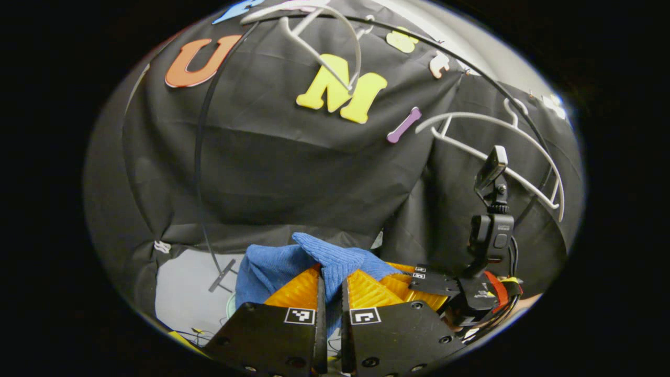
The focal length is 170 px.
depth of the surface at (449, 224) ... 69.3 centimeters
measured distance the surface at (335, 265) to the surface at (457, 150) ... 92.2 centimeters
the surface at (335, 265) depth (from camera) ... 12.8 centimeters
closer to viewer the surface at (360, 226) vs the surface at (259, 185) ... the surface at (259, 185)
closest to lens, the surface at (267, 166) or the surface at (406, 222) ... the surface at (267, 166)
